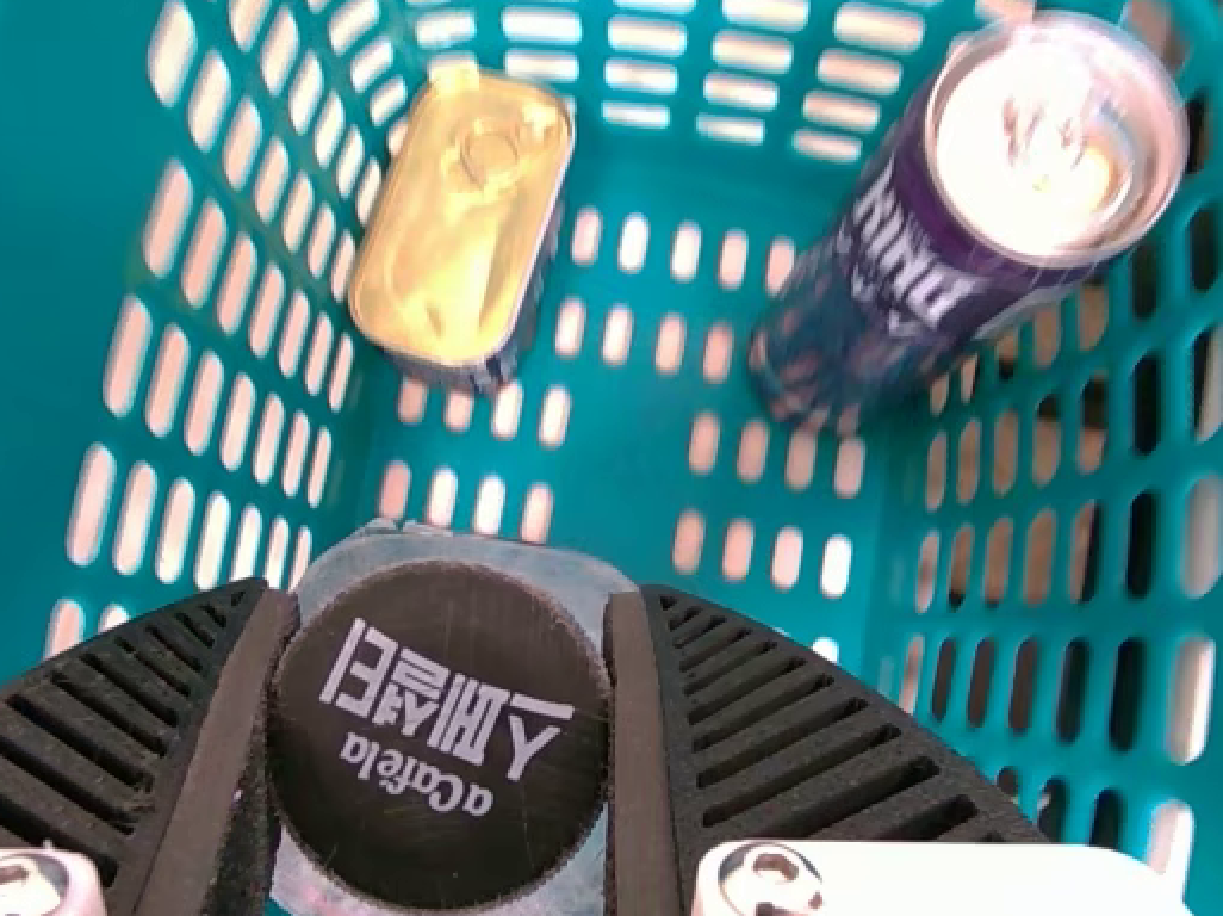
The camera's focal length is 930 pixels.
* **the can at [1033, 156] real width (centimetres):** 5
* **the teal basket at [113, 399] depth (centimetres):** 20
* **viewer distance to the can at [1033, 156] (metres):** 0.20
